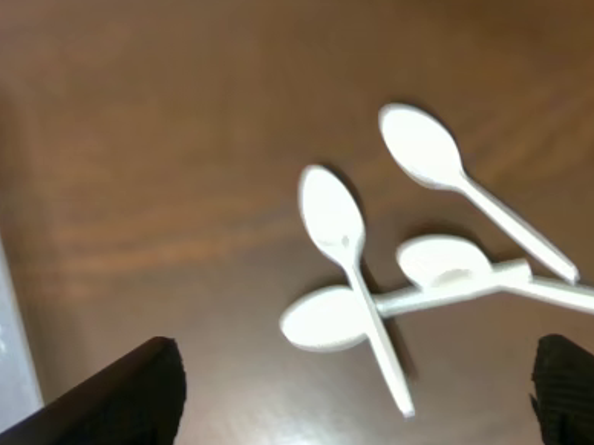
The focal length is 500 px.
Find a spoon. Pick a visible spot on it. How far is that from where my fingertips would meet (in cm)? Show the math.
Where the fingertips would meet: pixel (348, 375), depth ~ 9.5 cm
Spoon: pixel (328, 205), depth ~ 35.1 cm
Ahead = object depth - fingertip depth = 35.1 - 9.5 = 25.6 cm
Right of the fingertips ~ -1.4 cm
Down from the fingertips ~ -2.6 cm
Total distance = sqrt(ahead**2 + right**2 + down**2) = sqrt(25.6**2 + (-1.4)**2 + (-2.6)**2) = 25.8 cm
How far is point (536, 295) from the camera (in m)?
0.34
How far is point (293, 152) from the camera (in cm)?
35.6
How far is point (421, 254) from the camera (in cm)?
33.8
